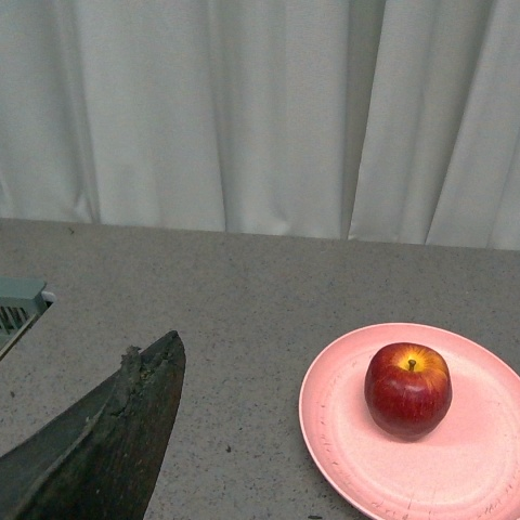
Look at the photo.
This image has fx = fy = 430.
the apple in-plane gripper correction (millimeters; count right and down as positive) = [63, 200]
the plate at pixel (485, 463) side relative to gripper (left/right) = right
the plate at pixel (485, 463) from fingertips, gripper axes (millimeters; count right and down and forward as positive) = [136, 272, 162]
